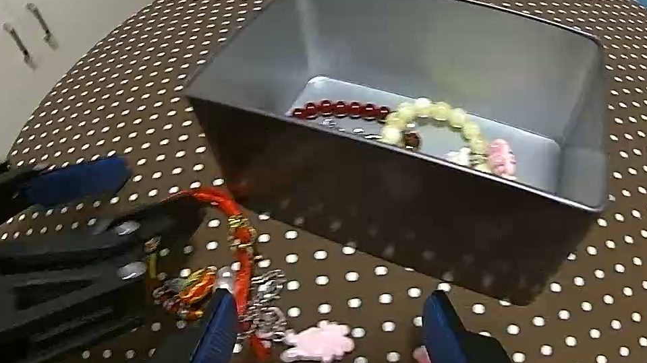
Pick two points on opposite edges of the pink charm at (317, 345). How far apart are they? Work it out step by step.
Real span ≈ 2.6 cm
Endpoints: (281, 354), (351, 338)
Span in pixels = √((351 - 281)² + (354 - 338)²) = 72 px
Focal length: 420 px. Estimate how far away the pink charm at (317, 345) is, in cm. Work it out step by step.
Depth = focal length · real span / span in pixels = 420 · 2.6 / 72 = 15.2 cm
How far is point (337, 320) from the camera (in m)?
0.15
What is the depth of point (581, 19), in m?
0.26
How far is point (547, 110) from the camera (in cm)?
17.8
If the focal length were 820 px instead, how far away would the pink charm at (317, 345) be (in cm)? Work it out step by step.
Depth = focal length · real span / span in pixels = 820 · 2.6 / 72 = 29.6 cm
